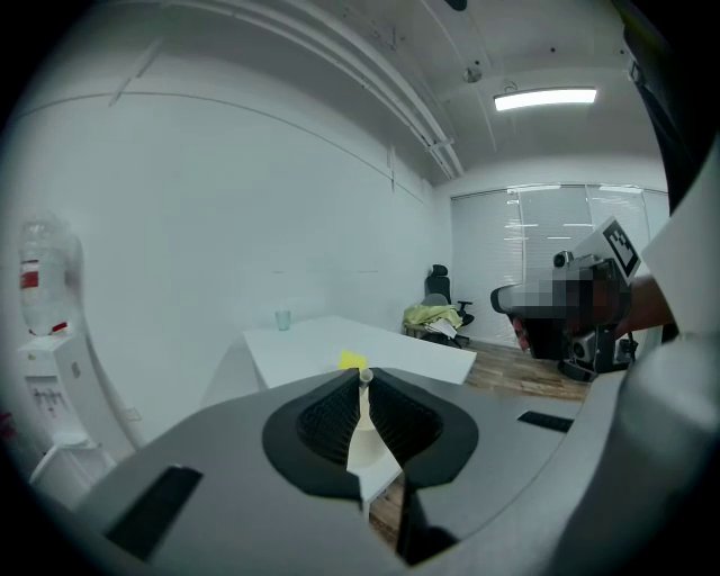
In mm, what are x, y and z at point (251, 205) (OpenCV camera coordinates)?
(-606, -460, 792)

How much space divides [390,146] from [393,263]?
4.818ft

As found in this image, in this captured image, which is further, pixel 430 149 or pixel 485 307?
pixel 485 307

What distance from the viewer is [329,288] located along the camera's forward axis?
1.226 meters

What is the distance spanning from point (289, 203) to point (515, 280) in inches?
117.10

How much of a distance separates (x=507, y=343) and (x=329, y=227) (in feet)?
9.808

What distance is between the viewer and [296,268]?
3.391 feet

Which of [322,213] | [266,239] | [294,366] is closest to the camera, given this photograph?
[294,366]

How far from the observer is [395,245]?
182.8 cm

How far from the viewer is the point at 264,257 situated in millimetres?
884

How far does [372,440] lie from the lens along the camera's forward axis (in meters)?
0.186

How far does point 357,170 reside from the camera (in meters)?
1.350

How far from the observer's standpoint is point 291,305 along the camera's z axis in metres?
1.023

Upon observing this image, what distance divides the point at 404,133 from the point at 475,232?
188.2 centimetres

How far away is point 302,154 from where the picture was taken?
963 mm

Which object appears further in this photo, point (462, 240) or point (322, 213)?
point (462, 240)

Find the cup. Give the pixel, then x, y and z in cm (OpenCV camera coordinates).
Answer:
(282,321), at (-39.4, 16.8, 80.7)

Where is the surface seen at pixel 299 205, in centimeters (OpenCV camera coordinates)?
(-39.8, -54.1, 100.9)
